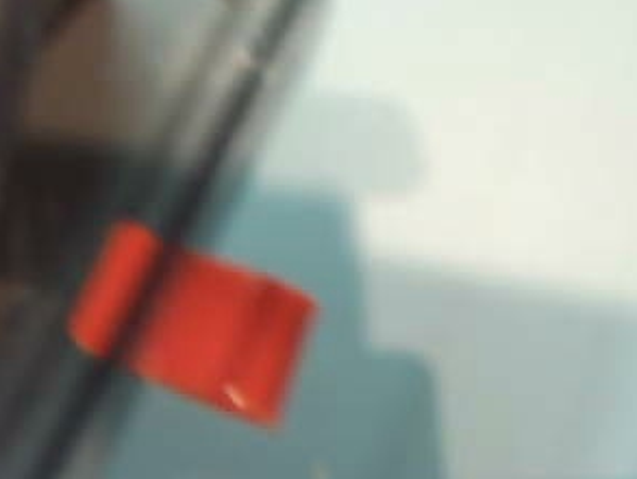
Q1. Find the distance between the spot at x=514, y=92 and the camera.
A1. Its depth is about 259 mm.

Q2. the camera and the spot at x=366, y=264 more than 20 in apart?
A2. no

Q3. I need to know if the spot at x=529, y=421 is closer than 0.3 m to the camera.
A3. yes

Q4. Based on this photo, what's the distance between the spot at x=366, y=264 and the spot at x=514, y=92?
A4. Looks like 63 mm.

